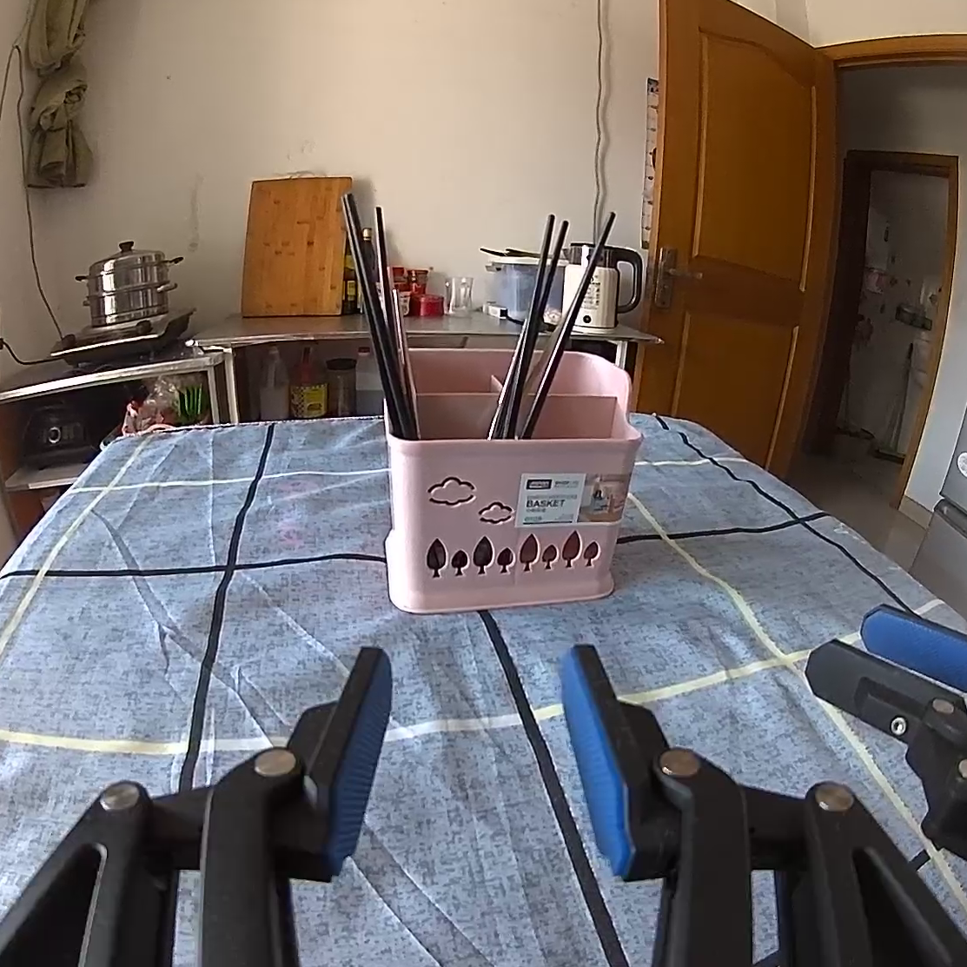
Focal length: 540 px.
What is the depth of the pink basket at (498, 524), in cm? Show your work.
True size ≈ 13.8 cm
Edges: (391, 480), (628, 484)
Size in the image = √((628 − 391)² + (484 − 480)²) = 237 px
Distance from the camera = focal length × true size ÷ size in the image = 540 × 13.8 ÷ 237 = 31.4 cm
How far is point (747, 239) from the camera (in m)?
1.347
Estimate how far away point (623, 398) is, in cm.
32.2
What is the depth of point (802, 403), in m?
1.706
